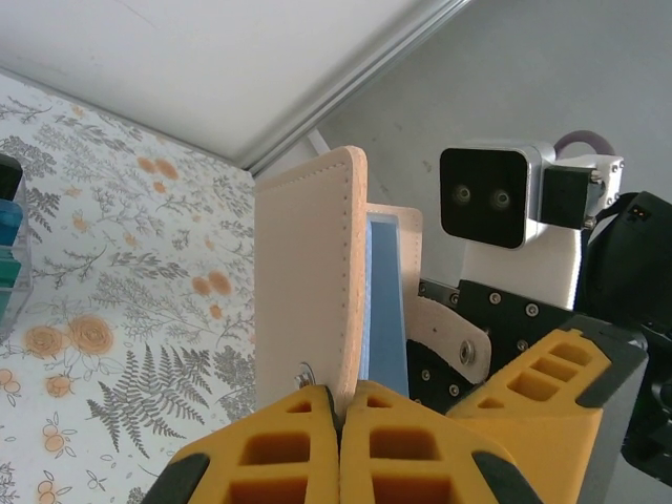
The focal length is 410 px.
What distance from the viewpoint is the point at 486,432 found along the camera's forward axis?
0.098m

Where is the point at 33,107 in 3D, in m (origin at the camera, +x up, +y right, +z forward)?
(0.168, -0.347, 0.475)

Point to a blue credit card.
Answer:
[384,316]

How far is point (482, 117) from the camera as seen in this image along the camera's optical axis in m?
0.781

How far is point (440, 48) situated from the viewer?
818mm

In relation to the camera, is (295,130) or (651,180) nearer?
(651,180)

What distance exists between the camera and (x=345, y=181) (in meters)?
0.085

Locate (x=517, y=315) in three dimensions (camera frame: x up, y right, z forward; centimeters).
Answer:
(-2.6, 7.7, 17.1)

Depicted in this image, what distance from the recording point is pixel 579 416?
9.6 cm

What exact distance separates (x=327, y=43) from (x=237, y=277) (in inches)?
18.54

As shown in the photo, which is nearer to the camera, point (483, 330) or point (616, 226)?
point (483, 330)

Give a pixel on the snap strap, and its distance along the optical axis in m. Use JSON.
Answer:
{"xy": [454, 338], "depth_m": 0.187}

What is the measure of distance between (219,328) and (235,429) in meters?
0.476

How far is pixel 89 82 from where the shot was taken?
23.44 inches

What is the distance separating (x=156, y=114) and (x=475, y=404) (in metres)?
0.748

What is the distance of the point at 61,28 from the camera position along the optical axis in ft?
1.687

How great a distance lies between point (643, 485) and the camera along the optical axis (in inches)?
24.15

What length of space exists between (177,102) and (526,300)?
702mm

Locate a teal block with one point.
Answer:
(7, 272)

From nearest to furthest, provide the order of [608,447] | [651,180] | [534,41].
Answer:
[608,447], [651,180], [534,41]
